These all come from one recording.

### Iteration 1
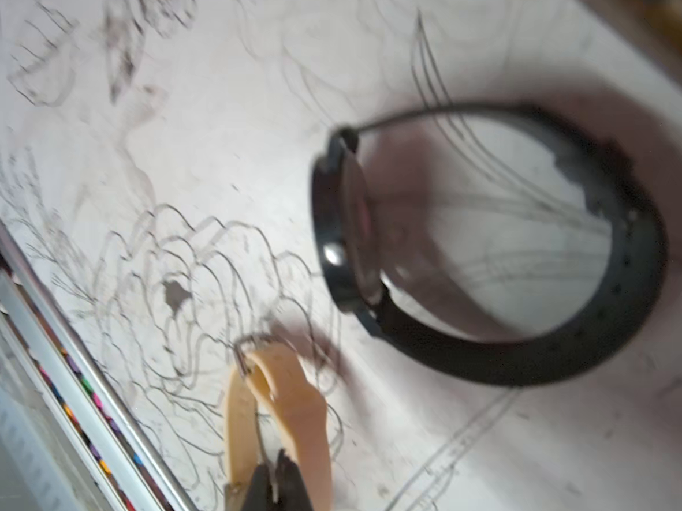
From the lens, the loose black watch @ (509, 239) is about 11.2 centimeters away.

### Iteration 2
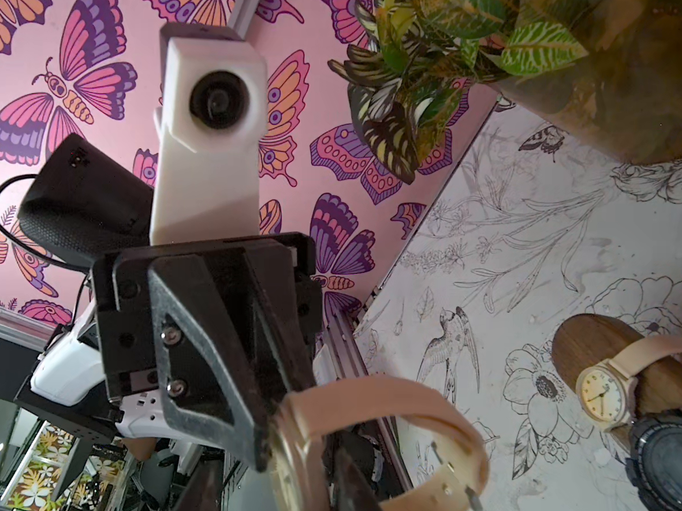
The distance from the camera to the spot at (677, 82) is 32.9 centimeters.
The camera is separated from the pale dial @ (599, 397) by 26.1 centimeters.
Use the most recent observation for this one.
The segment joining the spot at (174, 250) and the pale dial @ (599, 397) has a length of 25.8 centimeters.
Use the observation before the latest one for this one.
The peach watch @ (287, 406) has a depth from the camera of 11.7 centimeters.

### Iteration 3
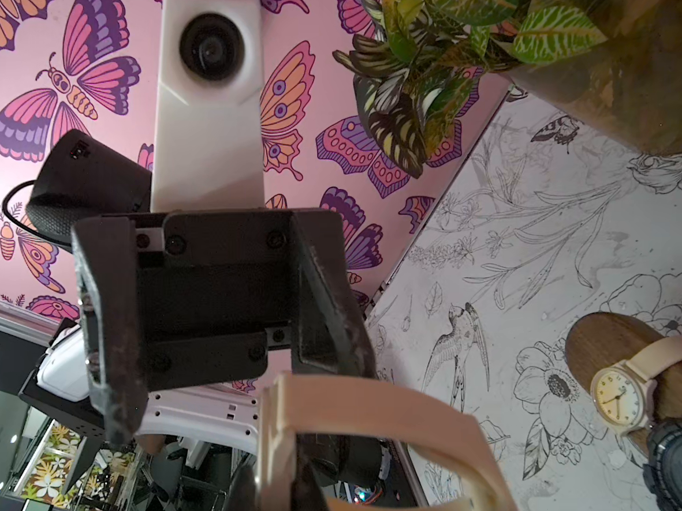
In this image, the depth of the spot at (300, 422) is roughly 8.1 centimeters.
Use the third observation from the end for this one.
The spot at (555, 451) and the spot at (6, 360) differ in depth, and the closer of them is the spot at (555, 451).
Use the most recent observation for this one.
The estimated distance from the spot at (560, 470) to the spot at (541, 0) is 32.4 centimeters.
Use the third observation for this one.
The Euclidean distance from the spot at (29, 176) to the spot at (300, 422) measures 74.2 centimeters.
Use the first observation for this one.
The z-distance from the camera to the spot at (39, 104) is 16.7 centimeters.
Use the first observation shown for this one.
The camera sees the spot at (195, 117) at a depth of 13.8 centimeters.
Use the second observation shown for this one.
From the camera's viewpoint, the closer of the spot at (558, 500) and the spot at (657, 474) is the spot at (657, 474).
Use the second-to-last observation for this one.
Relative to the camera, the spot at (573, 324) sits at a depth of 29.6 centimeters.
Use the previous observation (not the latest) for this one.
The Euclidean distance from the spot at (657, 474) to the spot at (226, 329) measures 22.7 centimeters.
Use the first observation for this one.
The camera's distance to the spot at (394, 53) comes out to 11.3 centimeters.
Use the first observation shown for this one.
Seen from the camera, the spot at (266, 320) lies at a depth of 14.3 centimeters.
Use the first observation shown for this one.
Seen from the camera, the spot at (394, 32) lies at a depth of 11.2 centimeters.
